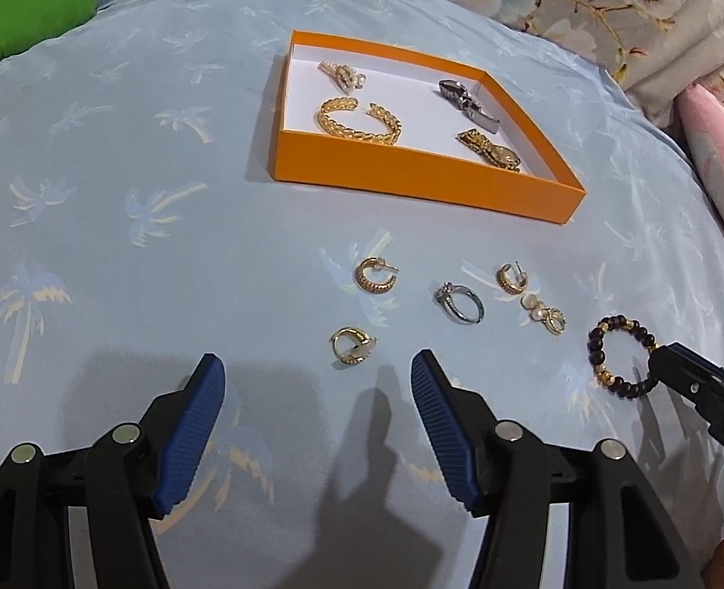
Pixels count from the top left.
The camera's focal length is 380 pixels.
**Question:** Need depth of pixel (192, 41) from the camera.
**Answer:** 29.2 cm

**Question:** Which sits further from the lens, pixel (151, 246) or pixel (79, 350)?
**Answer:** Pixel (151, 246)

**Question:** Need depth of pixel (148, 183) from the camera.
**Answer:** 17.3 cm

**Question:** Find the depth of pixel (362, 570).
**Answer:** 10.1 cm

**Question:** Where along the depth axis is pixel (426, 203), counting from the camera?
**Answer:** 21.8 cm

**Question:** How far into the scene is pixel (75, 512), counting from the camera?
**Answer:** 8.3 cm

